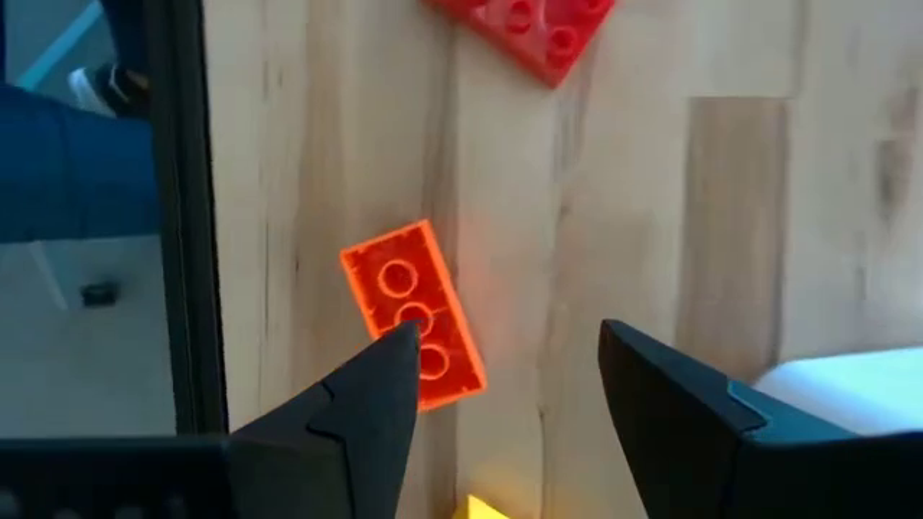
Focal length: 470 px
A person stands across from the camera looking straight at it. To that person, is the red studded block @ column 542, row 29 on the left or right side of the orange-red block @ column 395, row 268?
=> Left
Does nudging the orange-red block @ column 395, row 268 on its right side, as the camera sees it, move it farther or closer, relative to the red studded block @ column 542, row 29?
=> Farther
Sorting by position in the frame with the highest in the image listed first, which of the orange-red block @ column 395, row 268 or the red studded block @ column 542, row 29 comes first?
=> The red studded block
